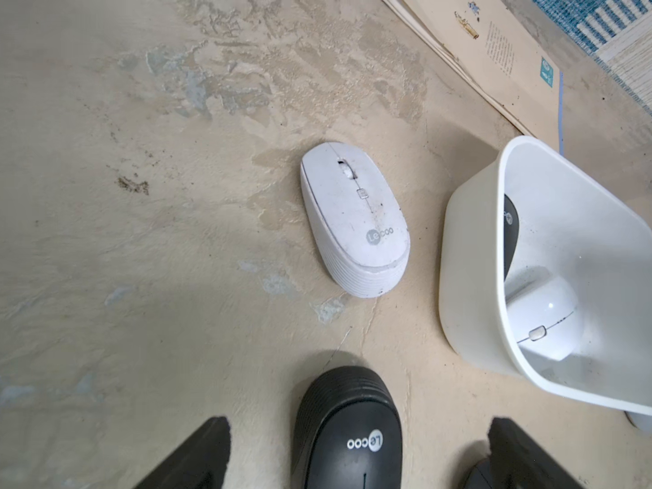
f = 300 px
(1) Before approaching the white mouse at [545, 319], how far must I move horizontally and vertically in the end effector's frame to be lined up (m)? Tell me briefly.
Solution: Go 0.147 meters right and 0.060 meters down.
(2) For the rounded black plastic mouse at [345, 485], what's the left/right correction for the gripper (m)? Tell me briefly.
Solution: 0.009 meters left, approximately.
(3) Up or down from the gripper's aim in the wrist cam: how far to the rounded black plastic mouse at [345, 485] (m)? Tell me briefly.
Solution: Nudge it 0.062 meters down.
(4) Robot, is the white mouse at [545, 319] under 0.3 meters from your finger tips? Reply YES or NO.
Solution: YES.
